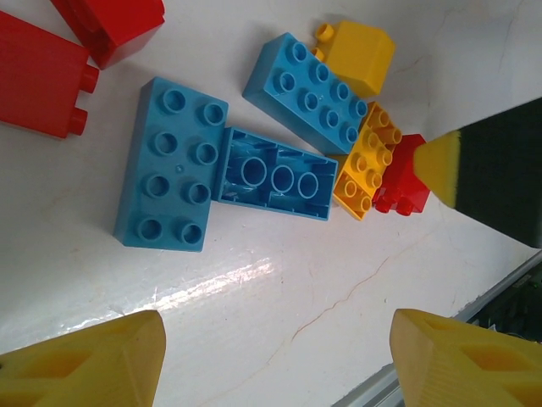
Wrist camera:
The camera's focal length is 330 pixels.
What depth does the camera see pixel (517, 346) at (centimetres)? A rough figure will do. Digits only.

7

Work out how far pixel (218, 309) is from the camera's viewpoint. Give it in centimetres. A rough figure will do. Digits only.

17

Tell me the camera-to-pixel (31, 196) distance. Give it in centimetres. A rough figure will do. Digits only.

12

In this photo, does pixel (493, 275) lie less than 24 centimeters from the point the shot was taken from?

No.

